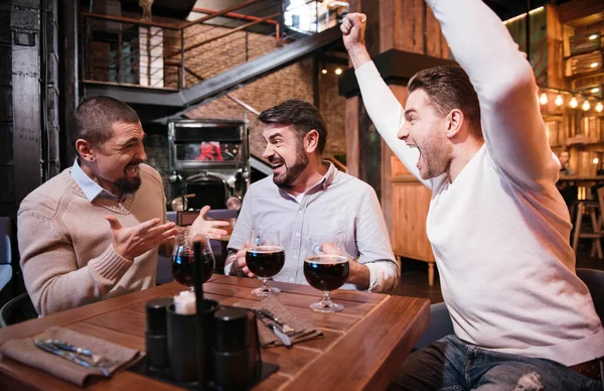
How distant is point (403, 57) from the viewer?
462 cm

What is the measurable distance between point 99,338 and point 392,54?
439 cm

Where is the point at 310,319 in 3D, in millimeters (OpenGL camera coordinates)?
(22, -320, -1047)

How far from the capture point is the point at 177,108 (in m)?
8.24

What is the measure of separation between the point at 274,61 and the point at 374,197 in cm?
733

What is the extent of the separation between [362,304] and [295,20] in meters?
12.6

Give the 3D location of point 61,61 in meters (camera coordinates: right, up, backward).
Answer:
(-2.62, 1.46, -4.44)

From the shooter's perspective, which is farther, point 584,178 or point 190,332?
point 584,178

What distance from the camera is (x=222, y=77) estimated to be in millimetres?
8266

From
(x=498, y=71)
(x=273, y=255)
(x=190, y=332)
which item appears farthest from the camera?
(x=273, y=255)

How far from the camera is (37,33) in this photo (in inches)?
119

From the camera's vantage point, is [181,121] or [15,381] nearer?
[15,381]

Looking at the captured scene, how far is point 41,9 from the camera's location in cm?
331

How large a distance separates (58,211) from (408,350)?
1.32m

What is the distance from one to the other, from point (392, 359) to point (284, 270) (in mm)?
1003

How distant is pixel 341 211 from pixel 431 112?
2.20ft

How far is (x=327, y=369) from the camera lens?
2.50 feet

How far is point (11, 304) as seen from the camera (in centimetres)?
126

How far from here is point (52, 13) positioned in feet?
12.3

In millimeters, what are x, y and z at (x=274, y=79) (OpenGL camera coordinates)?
(-793, 3330, -11641)

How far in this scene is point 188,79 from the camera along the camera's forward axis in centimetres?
1034

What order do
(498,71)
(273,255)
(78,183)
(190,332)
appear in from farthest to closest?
1. (78,183)
2. (273,255)
3. (498,71)
4. (190,332)
